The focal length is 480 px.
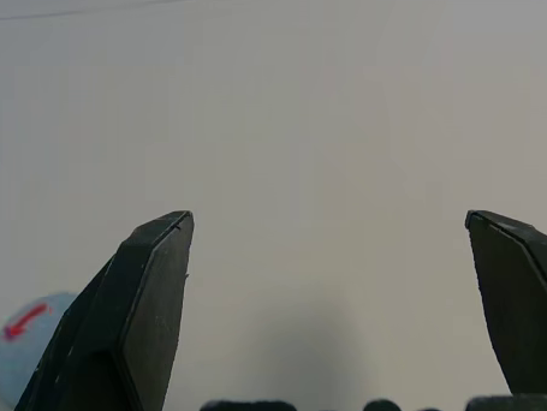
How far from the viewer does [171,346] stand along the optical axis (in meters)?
0.109

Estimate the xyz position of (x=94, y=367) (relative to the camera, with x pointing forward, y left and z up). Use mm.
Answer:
(83, 31, -28)

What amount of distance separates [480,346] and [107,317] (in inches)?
6.17

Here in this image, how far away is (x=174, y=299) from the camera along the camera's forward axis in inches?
4.45

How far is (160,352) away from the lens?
102mm

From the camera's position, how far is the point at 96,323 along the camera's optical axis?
0.285 ft

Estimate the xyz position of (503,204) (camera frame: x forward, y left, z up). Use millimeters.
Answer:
(233, -115, 0)

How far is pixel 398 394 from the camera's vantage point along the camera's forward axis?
0.181m

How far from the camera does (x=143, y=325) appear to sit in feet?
0.309

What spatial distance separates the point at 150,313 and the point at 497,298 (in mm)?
76

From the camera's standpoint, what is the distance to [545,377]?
8.3 cm

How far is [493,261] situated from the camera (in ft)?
0.349

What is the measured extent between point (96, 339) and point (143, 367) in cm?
1.3

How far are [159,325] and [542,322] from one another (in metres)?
0.076

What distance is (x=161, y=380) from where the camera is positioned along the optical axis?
10.1 cm

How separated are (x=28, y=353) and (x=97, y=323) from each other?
145mm

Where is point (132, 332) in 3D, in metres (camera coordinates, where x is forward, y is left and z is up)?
(0.089, 0.026, -0.023)
